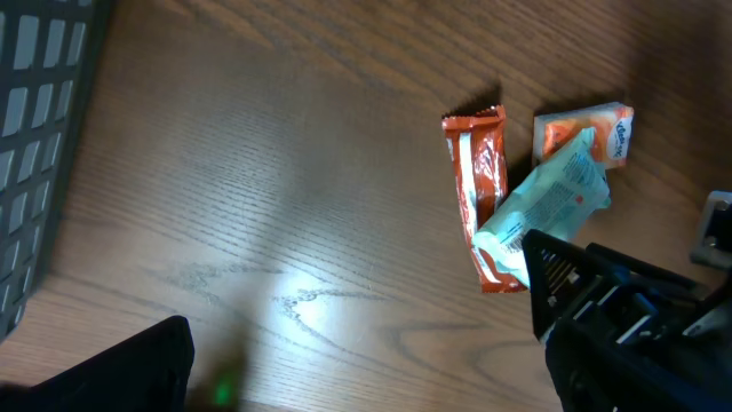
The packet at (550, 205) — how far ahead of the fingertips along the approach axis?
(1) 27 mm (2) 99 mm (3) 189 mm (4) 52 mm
3
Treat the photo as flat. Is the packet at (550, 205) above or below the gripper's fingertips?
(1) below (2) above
2
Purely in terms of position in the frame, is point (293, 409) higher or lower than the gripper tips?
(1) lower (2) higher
1
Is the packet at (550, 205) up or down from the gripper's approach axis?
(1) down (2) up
1
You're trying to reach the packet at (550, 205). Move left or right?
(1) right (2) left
1
